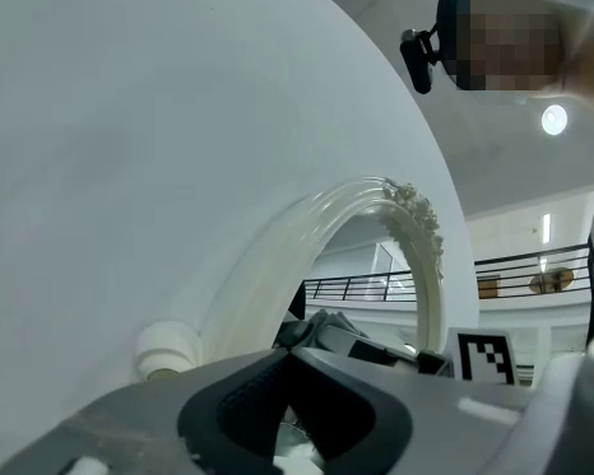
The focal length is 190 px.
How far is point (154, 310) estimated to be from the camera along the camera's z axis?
13.8 cm

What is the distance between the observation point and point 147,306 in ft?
0.443

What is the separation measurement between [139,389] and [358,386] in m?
0.084

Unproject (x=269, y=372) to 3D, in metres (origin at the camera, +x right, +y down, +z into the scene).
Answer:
(-0.013, 0.066, 0.081)

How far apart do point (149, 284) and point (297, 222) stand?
0.517 ft

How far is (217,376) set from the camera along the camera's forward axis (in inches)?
2.63

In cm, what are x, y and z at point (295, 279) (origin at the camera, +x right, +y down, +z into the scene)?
(-0.2, 4.1, 18.6)

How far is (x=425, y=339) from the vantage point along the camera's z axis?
406 millimetres

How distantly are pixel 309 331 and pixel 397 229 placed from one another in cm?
32.3

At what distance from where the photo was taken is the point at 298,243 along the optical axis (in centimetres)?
19.9

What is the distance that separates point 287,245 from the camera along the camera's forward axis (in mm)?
194

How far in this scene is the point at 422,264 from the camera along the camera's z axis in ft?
1.424

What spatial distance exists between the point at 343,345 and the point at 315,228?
0.414 feet

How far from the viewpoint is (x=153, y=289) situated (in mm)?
141

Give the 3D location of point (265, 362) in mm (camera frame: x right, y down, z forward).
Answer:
(-15, 64, 86)

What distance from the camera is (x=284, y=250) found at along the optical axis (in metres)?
0.191

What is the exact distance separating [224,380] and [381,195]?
323mm
